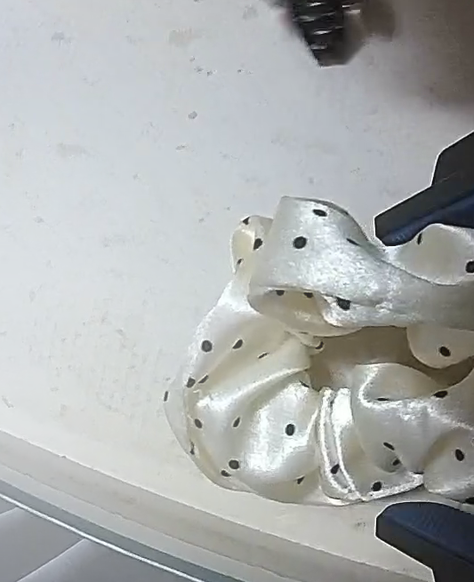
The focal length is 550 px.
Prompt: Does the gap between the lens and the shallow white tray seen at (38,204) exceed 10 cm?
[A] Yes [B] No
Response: A

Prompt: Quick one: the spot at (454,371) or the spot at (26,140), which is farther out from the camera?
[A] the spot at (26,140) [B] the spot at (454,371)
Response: A

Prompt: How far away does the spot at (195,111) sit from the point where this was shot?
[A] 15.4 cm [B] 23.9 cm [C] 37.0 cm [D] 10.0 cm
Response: A

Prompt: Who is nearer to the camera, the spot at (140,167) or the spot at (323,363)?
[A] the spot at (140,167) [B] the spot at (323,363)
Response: B

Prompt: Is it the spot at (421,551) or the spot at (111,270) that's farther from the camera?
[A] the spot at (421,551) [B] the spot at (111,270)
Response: B

